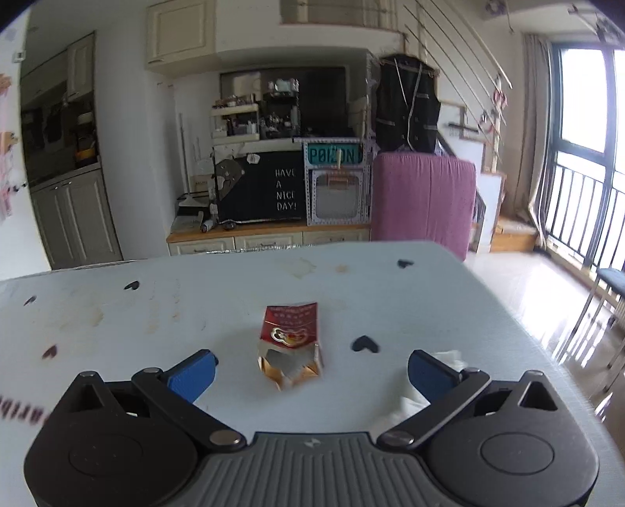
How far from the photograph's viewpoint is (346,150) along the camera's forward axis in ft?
5.934

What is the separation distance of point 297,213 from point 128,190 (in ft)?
4.088

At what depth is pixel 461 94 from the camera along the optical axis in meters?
1.659

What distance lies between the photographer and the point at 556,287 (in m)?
1.690

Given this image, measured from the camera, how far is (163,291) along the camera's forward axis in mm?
357

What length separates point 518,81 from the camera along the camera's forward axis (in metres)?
1.936

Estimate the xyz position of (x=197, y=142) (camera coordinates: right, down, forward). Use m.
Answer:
(-0.916, -0.913, 2.111)

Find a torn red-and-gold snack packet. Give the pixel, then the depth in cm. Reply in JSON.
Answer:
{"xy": [291, 345], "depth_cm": 23.4}

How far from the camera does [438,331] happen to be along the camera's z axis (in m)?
0.274

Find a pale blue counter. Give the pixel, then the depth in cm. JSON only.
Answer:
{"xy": [449, 312], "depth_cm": 30.3}

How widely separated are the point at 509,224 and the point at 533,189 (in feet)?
1.578

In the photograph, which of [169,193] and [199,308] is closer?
[199,308]

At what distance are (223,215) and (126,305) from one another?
177.5 centimetres

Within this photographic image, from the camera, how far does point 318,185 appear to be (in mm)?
1885

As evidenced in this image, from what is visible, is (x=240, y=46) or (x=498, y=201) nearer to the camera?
(x=240, y=46)

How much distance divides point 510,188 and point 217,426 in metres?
3.179

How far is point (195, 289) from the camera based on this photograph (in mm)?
362

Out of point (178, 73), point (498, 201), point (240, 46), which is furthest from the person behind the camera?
point (498, 201)

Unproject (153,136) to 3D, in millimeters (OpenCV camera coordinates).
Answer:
(-1084, -833, 1684)
